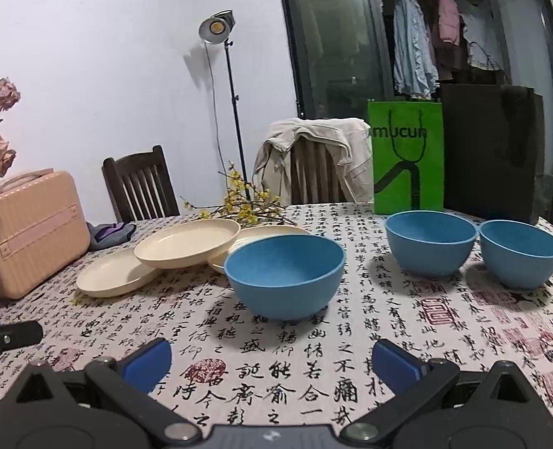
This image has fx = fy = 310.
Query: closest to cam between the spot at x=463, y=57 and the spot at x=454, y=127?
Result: the spot at x=454, y=127
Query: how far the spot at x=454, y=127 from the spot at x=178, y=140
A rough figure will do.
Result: 1.4 meters
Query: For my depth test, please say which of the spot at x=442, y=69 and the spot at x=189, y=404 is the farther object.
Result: the spot at x=442, y=69
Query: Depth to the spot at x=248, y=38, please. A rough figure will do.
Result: 1.8 meters
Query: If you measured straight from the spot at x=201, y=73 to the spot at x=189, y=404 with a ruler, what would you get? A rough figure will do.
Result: 2.1 meters
